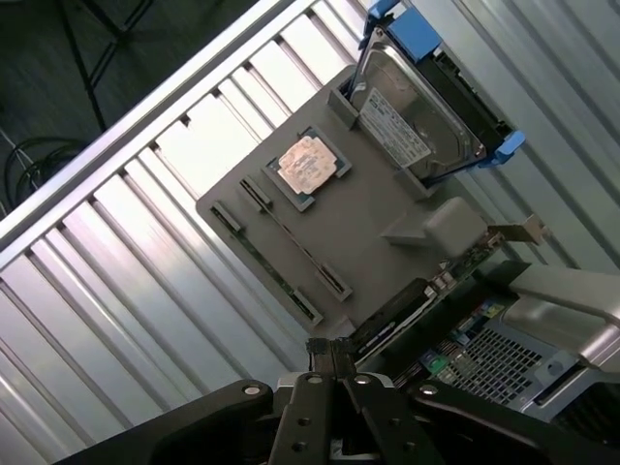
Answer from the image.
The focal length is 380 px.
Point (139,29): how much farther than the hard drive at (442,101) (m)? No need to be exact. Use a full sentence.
Point (139,29) is more remote from the camera than the hard drive at (442,101) by 0.96 m.
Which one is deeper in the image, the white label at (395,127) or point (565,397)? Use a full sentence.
When point (565,397) and the white label at (395,127) are compared by camera distance, the farther is the white label at (395,127).
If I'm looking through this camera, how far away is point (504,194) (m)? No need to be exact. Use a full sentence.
Measured from the camera, point (504,194) is 0.38 m away.
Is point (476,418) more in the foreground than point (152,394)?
Yes
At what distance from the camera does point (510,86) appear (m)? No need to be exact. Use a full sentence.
Along the camera's viewing axis, point (510,86) is 0.38 m out.
